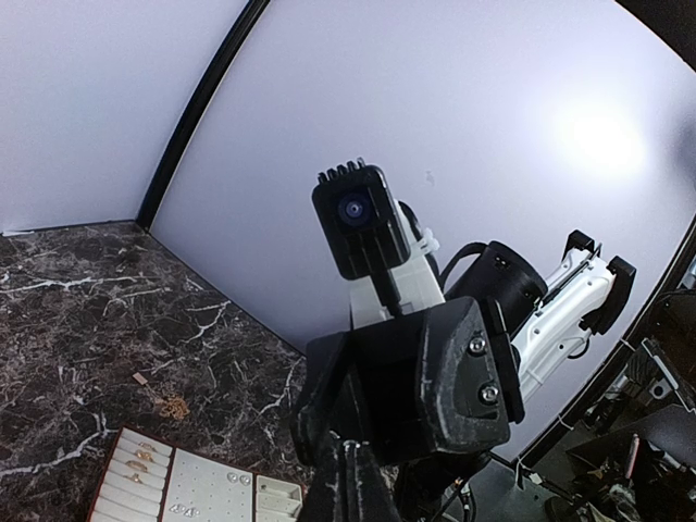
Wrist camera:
How far would I have to move to get from pixel 378,71 to pixel 207,37 in a straight line, in millimeters?
About 357 mm.
Where along the depth axis is pixel 146,78, counting from the camera, in millimeters?
About 569 mm.
Of the two, pixel 125,303 and pixel 207,37, which one is farther back?
Pixel 207,37.
Which of pixel 378,71 and pixel 227,462 is at the front, depth-wise?
Pixel 227,462.
From where the camera is, is pixel 153,250 the more distant one compared to pixel 305,459?
Yes.
What's the as-the-crow-flies distance from pixel 153,250 to pixel 125,303, in millimeters?
About 208 mm.
